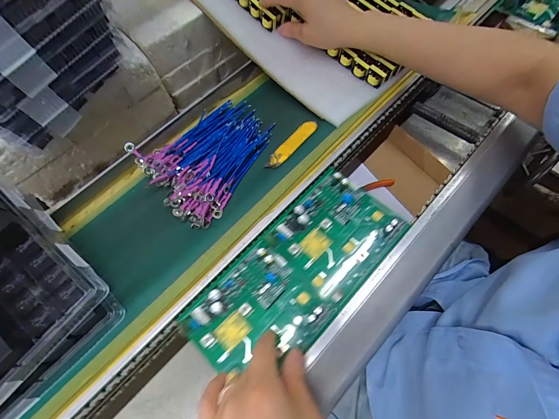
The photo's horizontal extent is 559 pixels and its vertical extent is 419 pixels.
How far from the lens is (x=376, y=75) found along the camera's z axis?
37.5cm

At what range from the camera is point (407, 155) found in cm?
47.8

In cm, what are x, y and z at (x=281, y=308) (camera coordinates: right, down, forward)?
(0.2, 10.8, 30.0)

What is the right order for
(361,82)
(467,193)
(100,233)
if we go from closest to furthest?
(467,193) → (100,233) → (361,82)

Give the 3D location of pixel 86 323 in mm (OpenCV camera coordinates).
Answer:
(-190, 112, 273)

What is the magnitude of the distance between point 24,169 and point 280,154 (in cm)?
34.9

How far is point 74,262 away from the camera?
0.278 metres

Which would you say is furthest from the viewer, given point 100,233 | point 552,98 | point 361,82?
point 361,82

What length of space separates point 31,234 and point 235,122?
270mm

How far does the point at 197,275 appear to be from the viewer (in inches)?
12.37

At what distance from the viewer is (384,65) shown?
0.378m

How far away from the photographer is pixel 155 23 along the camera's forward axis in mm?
426

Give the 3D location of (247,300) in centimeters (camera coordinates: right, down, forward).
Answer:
(-3.6, 10.1, 30.6)

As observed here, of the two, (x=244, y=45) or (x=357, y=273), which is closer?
(x=357, y=273)

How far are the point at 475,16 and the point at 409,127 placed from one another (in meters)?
0.197

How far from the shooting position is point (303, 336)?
0.939ft

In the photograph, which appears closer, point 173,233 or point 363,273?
point 363,273

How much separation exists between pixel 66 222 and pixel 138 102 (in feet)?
0.688

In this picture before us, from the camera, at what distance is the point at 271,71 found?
403 mm

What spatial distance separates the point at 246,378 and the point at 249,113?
339mm

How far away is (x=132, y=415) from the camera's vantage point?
1.182 ft

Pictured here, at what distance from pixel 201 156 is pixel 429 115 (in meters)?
0.390
